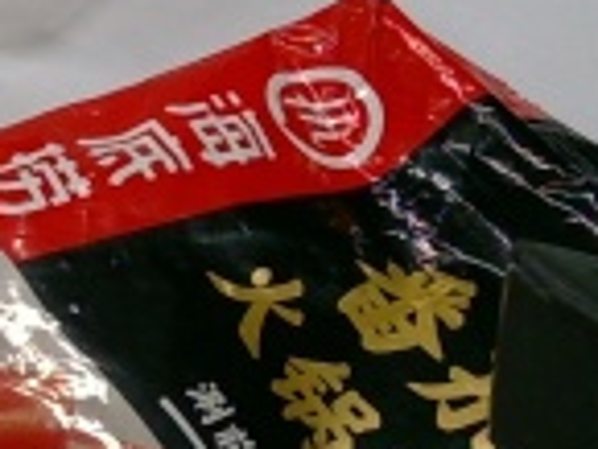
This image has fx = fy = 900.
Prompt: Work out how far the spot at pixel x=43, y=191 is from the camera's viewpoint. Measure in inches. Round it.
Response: about 6 in

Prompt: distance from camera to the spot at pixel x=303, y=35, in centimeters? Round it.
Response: about 21 cm

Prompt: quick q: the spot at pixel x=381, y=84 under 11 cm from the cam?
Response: no

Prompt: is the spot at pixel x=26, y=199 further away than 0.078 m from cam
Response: yes

